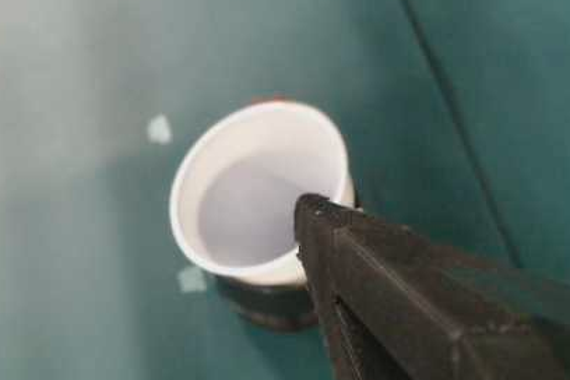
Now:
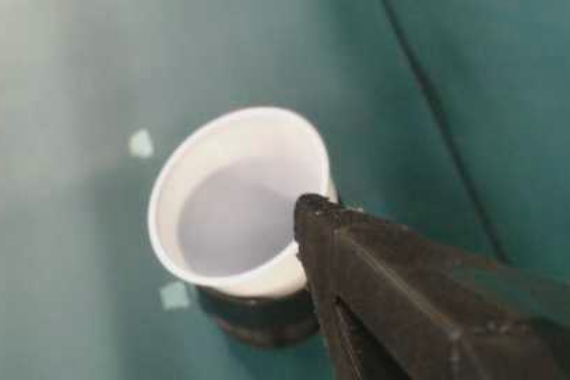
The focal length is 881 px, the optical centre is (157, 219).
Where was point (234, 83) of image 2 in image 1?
[252, 72]
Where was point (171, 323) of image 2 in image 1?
[188, 309]
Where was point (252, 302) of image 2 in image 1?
[268, 291]
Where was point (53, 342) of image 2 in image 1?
[73, 325]
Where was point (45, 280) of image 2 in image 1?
[65, 263]
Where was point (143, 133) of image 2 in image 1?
[161, 119]
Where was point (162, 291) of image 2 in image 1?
[180, 274]
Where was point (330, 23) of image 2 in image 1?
[347, 14]
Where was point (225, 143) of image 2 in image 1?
[246, 135]
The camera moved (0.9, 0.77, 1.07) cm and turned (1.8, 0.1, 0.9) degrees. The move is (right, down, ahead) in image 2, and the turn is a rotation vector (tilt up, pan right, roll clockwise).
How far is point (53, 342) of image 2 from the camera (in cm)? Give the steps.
Match in image 1: (73, 325)
Lens distortion: small
With the camera's turn undone = (73, 325) rotated by (-1.8, -0.1, -0.9) degrees = (73, 355)
Shift in x = 73 − 53 = 20 px
Pixels from centre = 73 − 157 = -84 px
Depth = (focal length × move right − pixels from centre × move ahead) ÷ shift = (881 × 0.9 − (-84) × 1.07) ÷ 20 = (792.9 − (-89.88)) ÷ 20 = 882.78 ÷ 20 = 44.1 cm
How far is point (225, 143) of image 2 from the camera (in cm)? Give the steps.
Match in image 1: (246, 135)
Lens distortion: small
With the camera's turn undone = (246, 135) rotated by (-1.8, -0.1, -0.9) degrees = (243, 161)
Shift in x = 243 − 225 = 18 px
Pixels from centre = 243 − 157 = 86 px
Depth = (focal length × move right − pixels from centre × move ahead) ÷ shift = (881 × 0.9 − 86 × 1.07) ÷ 18 = (792.9 − 92.02) ÷ 18 = 700.88 ÷ 18 = 38.9 cm
